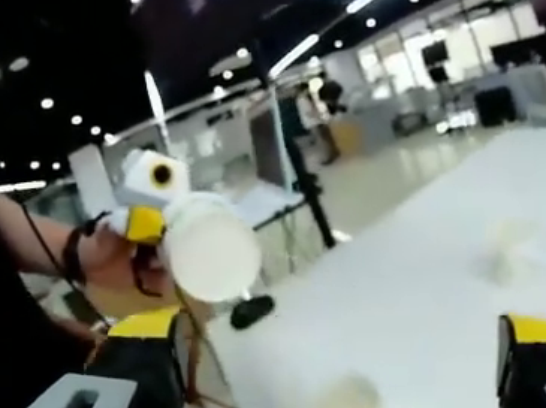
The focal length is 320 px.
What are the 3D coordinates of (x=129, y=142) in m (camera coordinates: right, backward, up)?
(-2.926, -5.835, 1.137)

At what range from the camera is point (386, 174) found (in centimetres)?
404.0

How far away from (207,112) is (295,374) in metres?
5.693

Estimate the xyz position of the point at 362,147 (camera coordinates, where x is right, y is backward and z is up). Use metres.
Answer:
(1.552, -5.310, 0.990)

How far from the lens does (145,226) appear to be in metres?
0.228

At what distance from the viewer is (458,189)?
724mm

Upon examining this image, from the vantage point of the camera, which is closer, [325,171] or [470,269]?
[470,269]

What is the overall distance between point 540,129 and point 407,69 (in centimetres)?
492.6

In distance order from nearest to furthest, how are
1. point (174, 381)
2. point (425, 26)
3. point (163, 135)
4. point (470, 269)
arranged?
1. point (174, 381)
2. point (470, 269)
3. point (425, 26)
4. point (163, 135)

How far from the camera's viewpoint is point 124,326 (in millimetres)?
98

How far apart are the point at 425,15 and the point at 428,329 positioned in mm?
6031

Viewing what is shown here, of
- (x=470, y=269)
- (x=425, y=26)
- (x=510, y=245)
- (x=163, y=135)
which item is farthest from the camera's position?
(x=163, y=135)

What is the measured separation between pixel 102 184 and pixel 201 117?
8.398 ft

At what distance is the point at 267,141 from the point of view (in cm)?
77.7

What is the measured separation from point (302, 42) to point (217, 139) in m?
2.355

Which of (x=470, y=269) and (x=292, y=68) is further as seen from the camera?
(x=292, y=68)

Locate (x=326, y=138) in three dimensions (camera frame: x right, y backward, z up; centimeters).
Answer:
(95.5, -555.9, 118.2)

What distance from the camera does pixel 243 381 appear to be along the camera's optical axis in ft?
1.425

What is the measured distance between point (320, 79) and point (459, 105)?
8.257 ft

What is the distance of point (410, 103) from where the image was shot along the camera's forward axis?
503.7cm

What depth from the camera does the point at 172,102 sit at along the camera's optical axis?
18.549ft

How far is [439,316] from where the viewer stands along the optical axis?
379 mm

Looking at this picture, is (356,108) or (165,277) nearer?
(165,277)
